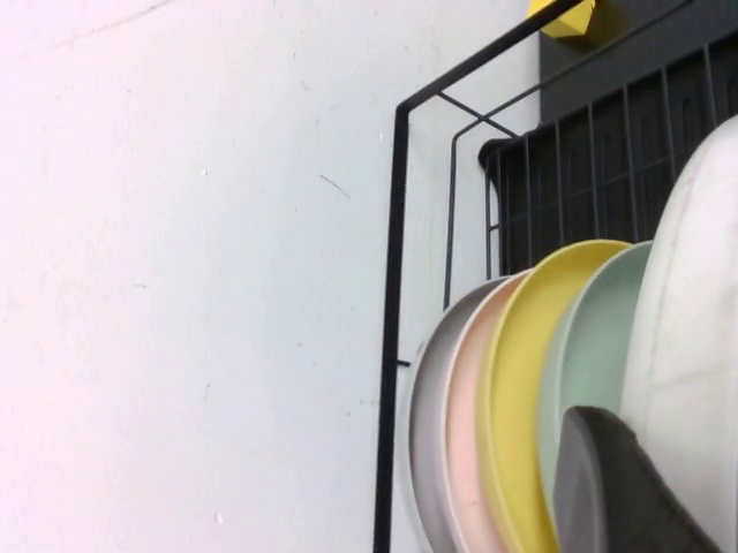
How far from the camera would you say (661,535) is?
75mm

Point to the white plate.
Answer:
(692, 346)

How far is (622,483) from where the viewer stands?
0.282 feet

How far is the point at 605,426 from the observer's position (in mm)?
102

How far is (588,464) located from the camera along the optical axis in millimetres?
93

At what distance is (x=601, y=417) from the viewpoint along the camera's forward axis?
0.349 feet

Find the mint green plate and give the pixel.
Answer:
(588, 346)

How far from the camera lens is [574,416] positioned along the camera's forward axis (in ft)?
0.353

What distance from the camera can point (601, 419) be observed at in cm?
10.6
